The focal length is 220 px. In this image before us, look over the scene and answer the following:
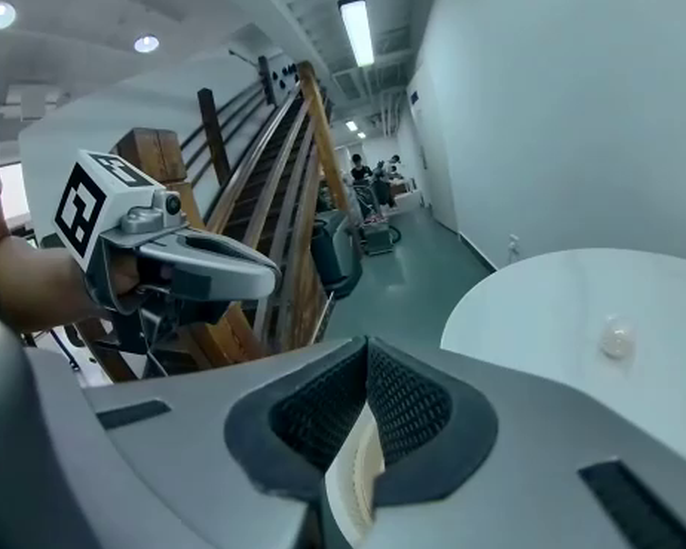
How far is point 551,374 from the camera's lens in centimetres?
20.5

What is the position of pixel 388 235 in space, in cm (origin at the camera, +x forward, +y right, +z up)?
(251.8, 51.9, 44.7)

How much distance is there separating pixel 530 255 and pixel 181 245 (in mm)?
1351

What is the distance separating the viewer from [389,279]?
2099 mm

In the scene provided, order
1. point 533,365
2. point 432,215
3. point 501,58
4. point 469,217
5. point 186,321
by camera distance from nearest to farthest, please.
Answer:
1. point 186,321
2. point 533,365
3. point 501,58
4. point 469,217
5. point 432,215

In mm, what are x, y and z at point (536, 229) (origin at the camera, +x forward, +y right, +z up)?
(826, 919, 181)

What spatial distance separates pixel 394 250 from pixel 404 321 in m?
1.310

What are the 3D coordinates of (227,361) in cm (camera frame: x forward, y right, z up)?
(63.1, -33.5, -26.0)

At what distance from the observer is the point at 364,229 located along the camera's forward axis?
99.75 inches

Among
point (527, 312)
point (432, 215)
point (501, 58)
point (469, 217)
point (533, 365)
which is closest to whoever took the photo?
point (533, 365)

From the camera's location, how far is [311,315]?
1559mm

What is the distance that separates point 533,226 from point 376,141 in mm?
3983

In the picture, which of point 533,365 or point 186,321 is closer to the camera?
point 186,321

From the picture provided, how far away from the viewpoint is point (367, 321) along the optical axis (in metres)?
1.672

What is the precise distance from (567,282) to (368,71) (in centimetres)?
334.5

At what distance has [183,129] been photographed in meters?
1.950

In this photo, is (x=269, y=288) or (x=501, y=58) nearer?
(x=269, y=288)

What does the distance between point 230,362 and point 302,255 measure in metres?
0.999

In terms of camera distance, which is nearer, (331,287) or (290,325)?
(290,325)

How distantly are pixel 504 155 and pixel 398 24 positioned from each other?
2119 millimetres

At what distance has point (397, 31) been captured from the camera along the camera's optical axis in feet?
5.190

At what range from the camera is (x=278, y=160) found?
3.918ft

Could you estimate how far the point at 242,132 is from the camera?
9.426 ft
